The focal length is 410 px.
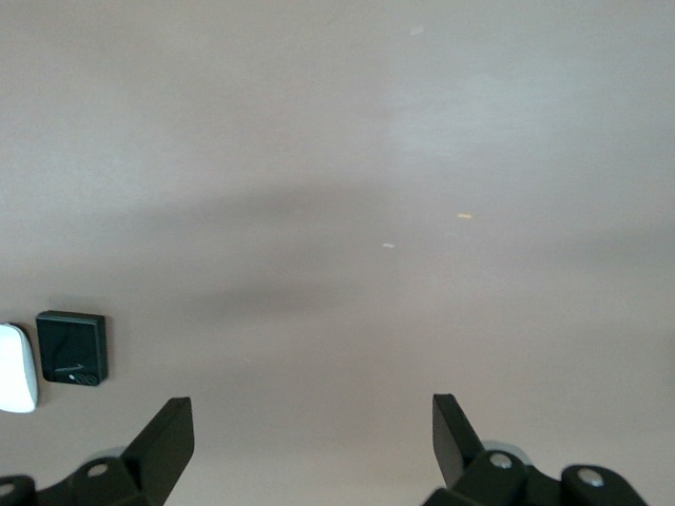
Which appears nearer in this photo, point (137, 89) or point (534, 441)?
point (137, 89)

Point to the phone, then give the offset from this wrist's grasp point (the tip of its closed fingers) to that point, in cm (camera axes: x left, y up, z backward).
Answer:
(72,347), offset (30.3, -4.9, -31.0)

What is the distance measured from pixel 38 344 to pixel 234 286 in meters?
0.253

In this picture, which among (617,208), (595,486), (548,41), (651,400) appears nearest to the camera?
(595,486)

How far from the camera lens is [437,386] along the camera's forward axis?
1.509ft

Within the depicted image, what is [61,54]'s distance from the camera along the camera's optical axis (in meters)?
0.408

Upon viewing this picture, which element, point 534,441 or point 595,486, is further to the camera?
point 534,441

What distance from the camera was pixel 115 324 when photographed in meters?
0.476

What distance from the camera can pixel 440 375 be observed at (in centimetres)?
45.7

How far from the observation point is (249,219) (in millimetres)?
433

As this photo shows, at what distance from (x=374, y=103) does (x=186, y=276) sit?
0.274m

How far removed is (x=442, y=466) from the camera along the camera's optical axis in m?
0.136

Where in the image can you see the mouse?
(17,367)

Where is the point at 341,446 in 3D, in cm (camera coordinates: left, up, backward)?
(-0.1, -23.1, -48.9)

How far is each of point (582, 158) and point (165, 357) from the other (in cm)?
49.9

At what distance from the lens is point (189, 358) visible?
1.569ft

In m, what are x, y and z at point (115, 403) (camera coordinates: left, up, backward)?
(0.279, -0.185, -0.502)

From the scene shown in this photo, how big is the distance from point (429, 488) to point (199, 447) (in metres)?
0.288

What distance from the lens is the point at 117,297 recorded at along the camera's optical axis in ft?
1.534
